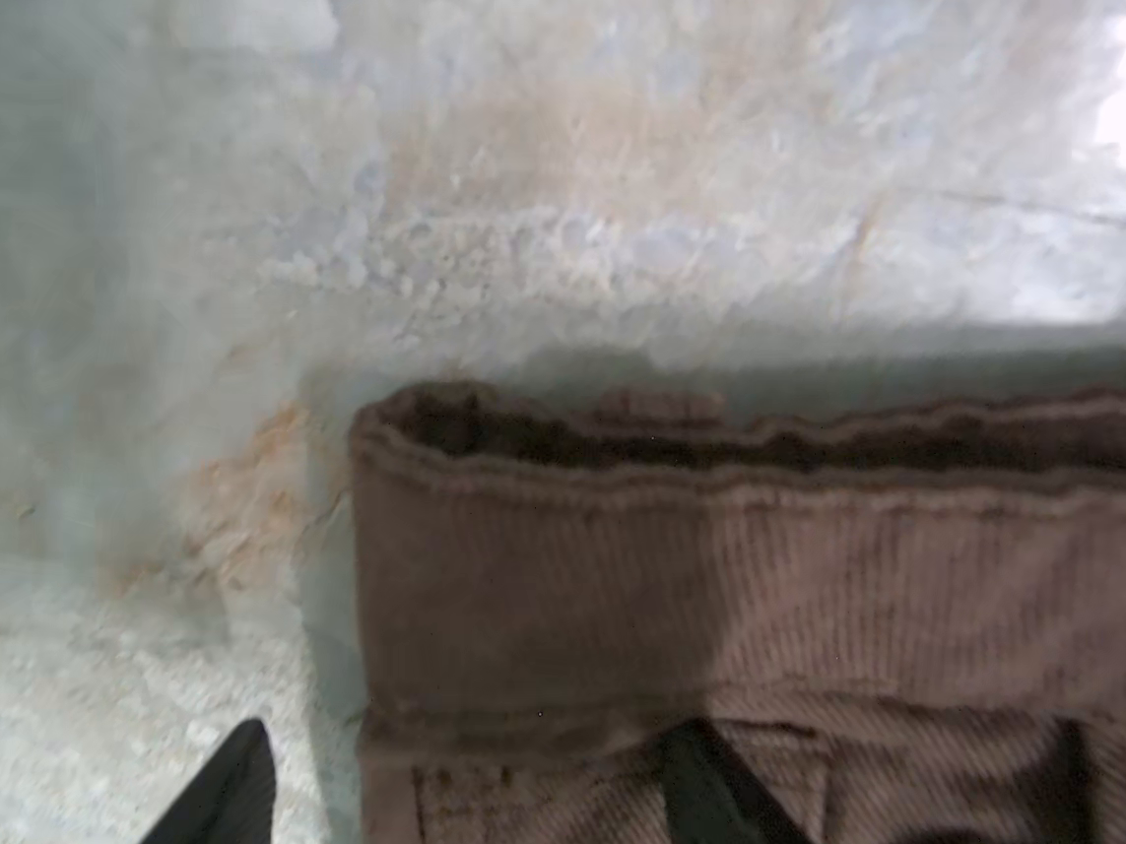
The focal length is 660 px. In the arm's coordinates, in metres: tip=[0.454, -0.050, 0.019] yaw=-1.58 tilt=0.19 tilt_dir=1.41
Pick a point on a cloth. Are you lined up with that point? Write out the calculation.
Cloth: pixel (957, 703)
Spot straight below the gripper: (470, 690)
Gap right in the image ≈ 0.064 m
Gap up in the image ≈ 0.015 m
Image right, in the arm's axes = (cos(yaw), sin(yaw)) = (cos(-1.58), sin(-1.58)) = (-0.009, -1.000)
Image up, in the arm's axes = (-sin(yaw), cos(yaw)) = (1.000, -0.009)
Move = gap right × image right + gap up × image up = 0.064 × (-0.009, -1.000) + 0.015 × (1.000, -0.009) = (0.014, -0.064) m
Target = tip + move = (0.454, -0.050) + (0.014, -0.064) = (0.468, -0.114) m
Length of the move = √(0.014² + (-0.064)²) = 0.066 m
Lined up (within 0.02 m)? 0.066 ≥ 0.02, so no
